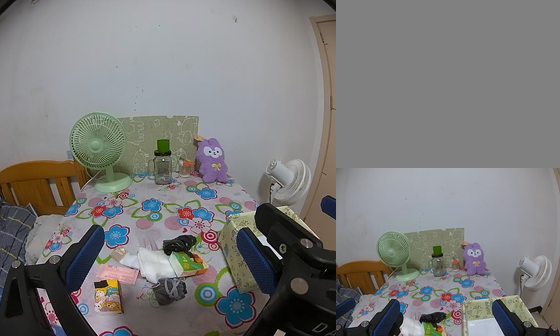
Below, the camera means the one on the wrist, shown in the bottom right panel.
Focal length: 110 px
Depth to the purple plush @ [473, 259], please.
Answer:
67.6 cm
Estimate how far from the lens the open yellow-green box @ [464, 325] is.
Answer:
24.1 cm
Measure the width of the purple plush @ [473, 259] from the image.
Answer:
12.3 cm
